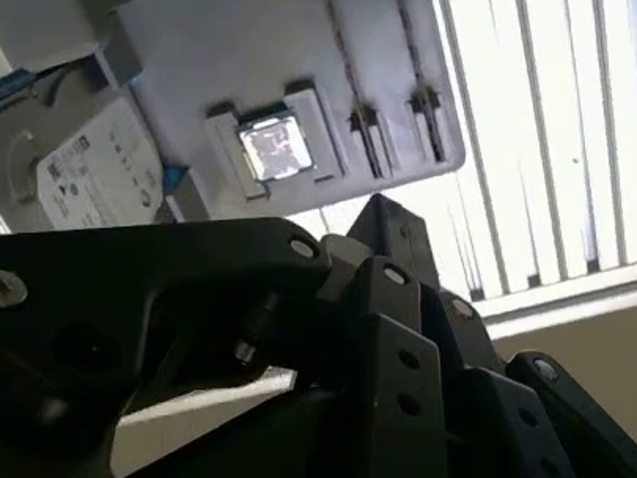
From where the picture was taken, the spot at (335, 227) is about 39.9 centimetres away.
Of the spot at (62, 228) and the spot at (206, 184), the more remote from the camera is the spot at (206, 184).
Seen from the camera, the spot at (497, 13) lies at a depth of 32.9 centimetres.
distance from the spot at (335, 227) to the spot at (22, 472) is roughly 33.6 centimetres
